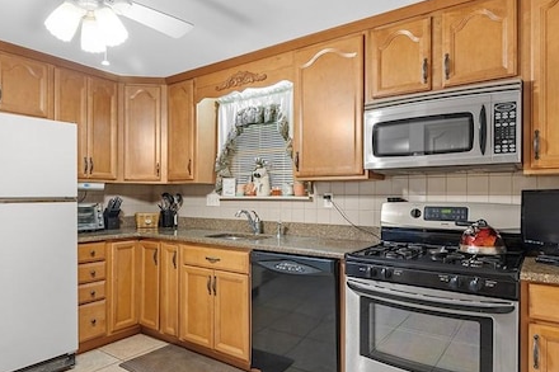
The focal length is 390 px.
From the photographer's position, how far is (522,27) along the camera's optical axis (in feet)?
7.38

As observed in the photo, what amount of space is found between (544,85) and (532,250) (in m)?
0.87

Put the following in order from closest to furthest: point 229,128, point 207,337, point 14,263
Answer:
point 14,263 < point 207,337 < point 229,128

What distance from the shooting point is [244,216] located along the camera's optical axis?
3597mm

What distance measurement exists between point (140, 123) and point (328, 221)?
77.9 inches

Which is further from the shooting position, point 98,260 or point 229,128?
point 229,128

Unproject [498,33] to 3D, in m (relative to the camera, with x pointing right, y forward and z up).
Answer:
(1.16, 2.29, 0.82)

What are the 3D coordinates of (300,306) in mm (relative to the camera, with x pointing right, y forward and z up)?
(122, 2456, -754)

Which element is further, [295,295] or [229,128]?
[229,128]

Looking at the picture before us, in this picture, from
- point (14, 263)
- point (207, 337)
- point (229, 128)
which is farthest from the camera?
point (229, 128)

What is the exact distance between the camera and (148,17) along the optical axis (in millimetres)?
1958

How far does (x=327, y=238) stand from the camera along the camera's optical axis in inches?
121

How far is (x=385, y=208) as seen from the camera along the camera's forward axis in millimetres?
2772

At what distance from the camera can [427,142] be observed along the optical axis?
2413 mm

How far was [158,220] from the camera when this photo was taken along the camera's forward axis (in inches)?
153

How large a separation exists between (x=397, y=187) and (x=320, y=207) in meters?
0.61

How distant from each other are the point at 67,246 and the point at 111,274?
562mm

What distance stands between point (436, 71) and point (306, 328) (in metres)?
1.72

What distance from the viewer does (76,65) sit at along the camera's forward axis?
321 cm

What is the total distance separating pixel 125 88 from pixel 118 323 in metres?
2.14

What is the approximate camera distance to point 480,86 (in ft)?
7.57

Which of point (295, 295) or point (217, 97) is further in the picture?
point (217, 97)

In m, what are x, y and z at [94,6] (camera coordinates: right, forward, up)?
(-0.87, 1.80, 0.84)
